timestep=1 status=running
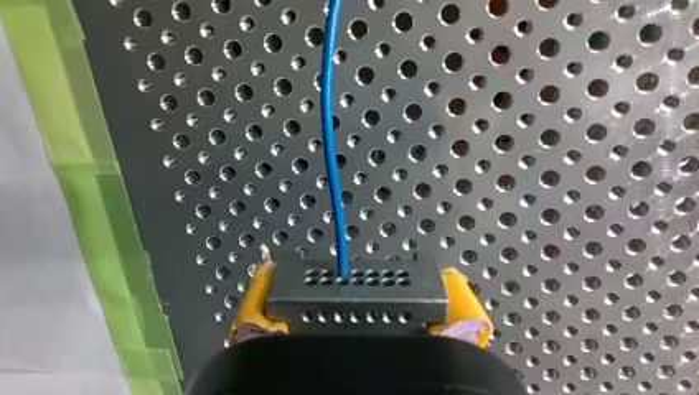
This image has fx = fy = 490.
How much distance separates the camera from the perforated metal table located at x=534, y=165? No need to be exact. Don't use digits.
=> Twenty-four centimetres
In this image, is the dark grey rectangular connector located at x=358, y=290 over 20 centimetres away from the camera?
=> No
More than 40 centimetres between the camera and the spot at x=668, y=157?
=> No
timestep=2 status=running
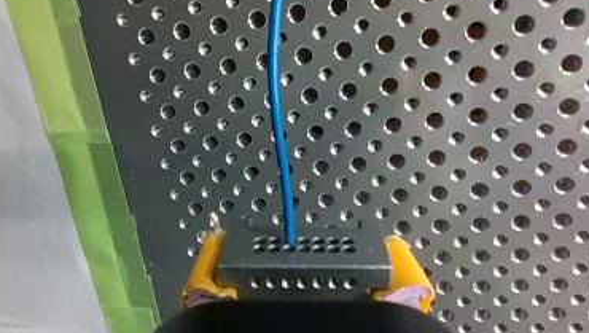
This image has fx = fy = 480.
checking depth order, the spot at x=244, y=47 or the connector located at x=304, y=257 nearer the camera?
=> The connector located at x=304, y=257
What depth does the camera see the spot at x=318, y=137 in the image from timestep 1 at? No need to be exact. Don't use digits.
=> Twenty-five centimetres
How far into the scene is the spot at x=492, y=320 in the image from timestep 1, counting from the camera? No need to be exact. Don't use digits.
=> Twenty-eight centimetres
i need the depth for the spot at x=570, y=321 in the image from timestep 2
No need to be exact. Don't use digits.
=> Twenty-seven centimetres
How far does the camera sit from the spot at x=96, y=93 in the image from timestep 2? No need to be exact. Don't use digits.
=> Twenty-seven centimetres
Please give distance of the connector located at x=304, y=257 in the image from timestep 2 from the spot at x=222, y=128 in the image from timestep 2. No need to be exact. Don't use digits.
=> Seventeen centimetres
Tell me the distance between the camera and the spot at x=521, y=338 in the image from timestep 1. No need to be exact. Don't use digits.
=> Twenty-eight centimetres
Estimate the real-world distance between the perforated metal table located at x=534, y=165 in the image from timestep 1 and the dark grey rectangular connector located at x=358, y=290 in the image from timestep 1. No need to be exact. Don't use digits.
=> Sixteen centimetres
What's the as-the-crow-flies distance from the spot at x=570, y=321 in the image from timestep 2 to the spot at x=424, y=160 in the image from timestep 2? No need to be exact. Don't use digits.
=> Thirteen centimetres
